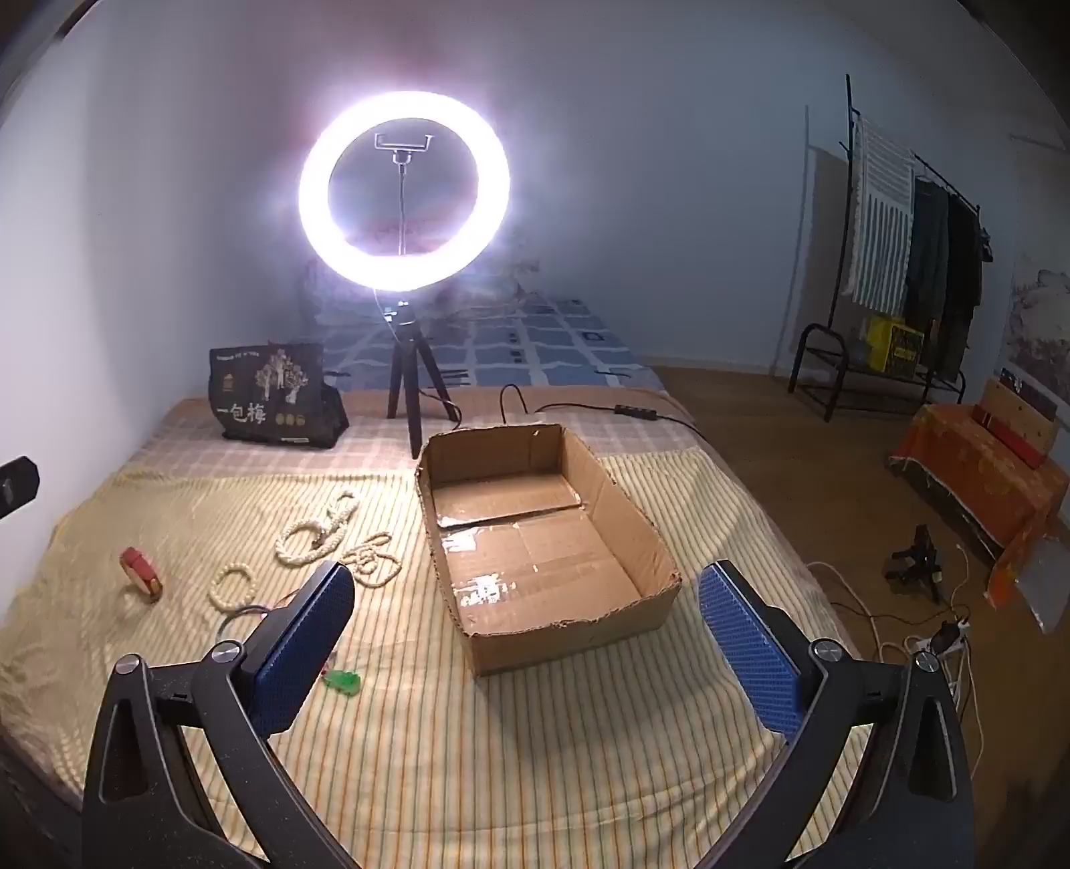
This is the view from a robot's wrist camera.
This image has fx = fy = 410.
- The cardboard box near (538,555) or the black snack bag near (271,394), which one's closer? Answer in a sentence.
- Looking at the black snack bag near (271,394) and the cardboard box near (538,555), what sits nearer the lens is the cardboard box.
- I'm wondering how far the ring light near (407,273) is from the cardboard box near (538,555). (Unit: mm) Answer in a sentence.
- The segment joining the cardboard box near (538,555) and the ring light near (407,273) has a length of 369mm.
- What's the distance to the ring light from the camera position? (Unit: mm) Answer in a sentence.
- The ring light has a depth from the camera of 471mm.
